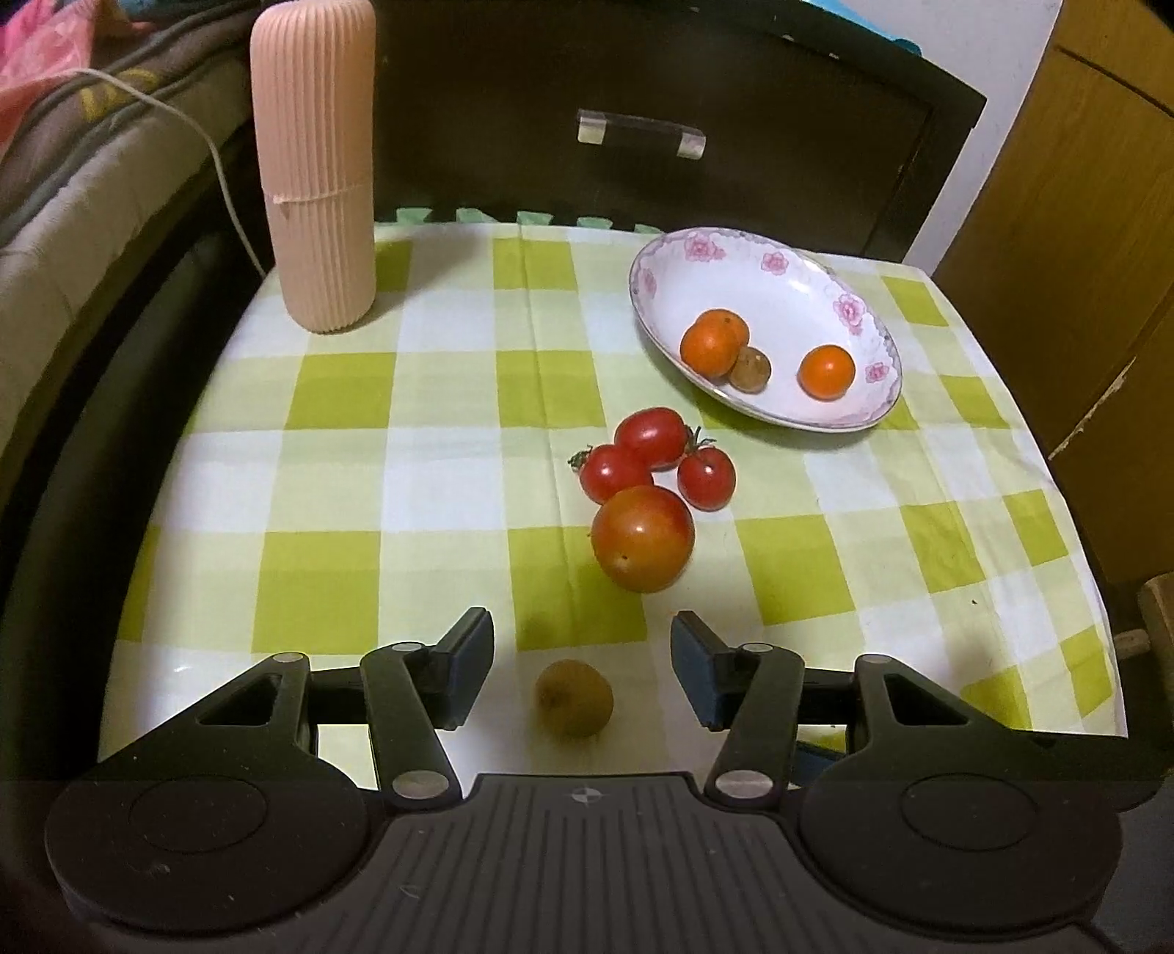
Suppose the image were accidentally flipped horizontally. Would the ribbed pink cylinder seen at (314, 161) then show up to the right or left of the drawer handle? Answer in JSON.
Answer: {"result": "right"}
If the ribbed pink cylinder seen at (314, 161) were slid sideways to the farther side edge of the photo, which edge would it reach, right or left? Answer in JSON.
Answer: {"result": "right"}
